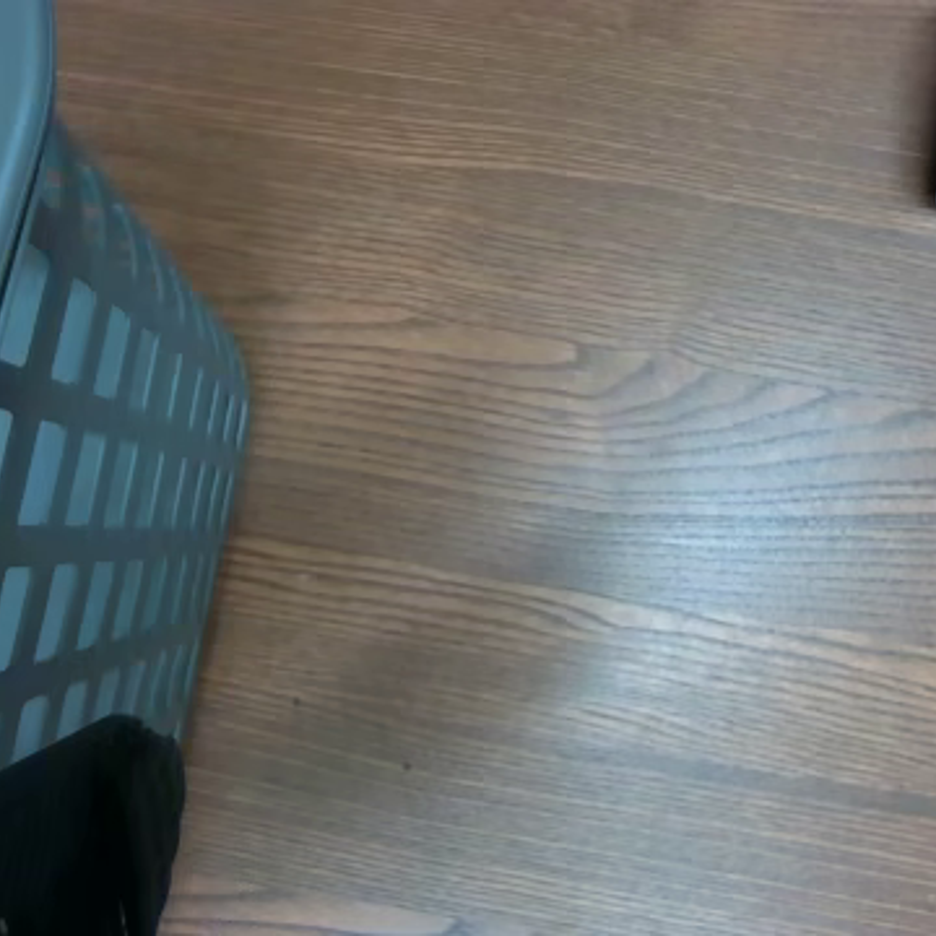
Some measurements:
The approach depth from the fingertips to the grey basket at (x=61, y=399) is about 5 inches.
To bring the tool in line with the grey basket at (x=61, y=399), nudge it left.
